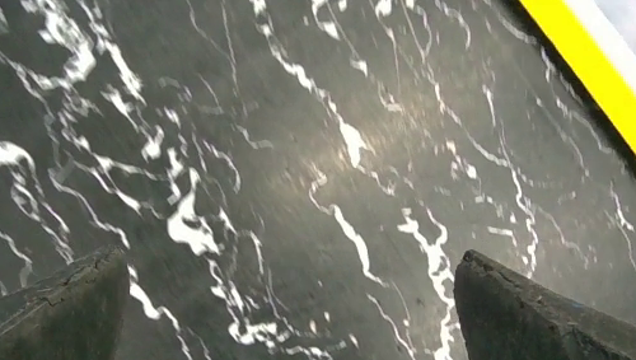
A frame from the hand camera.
The distance between the camera and the spot at pixel (x=279, y=237) comes out to 37.2 cm.
By my estimate, the spot at pixel (x=445, y=279) is 37.4 cm from the camera.
The photo places the spot at pixel (x=74, y=152) at a depth of 37.1 cm.
